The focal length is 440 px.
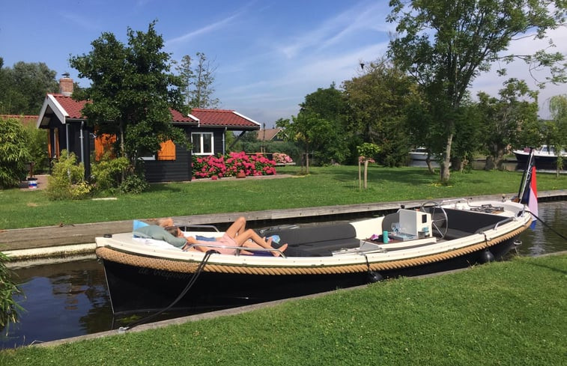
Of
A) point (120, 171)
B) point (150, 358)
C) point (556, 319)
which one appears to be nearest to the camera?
point (150, 358)

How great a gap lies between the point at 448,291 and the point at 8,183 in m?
16.1

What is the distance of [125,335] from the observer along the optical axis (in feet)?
14.5

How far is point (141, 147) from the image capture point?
48.1 ft

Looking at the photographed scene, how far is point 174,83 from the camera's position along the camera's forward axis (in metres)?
14.8

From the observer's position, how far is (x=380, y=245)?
7305 mm

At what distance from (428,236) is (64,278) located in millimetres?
6633

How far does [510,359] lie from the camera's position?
3.90 metres

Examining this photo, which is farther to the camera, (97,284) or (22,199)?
(22,199)

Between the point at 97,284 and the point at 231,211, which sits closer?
the point at 97,284

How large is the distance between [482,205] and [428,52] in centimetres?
1130

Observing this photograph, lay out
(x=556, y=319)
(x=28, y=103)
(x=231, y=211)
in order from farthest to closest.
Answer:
(x=28, y=103) → (x=231, y=211) → (x=556, y=319)

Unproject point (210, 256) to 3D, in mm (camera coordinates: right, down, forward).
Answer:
(-936, 946, 5668)

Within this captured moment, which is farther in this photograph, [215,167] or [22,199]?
[215,167]

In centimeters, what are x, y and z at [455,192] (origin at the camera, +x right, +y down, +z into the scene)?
(645, 37, 1655)

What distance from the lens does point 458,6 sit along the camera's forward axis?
18.4m

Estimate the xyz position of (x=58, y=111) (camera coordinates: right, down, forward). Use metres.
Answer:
(-9.01, -2.85, 17.62)

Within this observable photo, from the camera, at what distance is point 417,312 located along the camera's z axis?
16.1ft

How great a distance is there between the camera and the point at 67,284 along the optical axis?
7.51 metres

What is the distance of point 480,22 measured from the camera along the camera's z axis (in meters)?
18.7

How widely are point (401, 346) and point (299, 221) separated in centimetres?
865

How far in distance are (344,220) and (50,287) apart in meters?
8.28

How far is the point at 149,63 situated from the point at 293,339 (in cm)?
1236
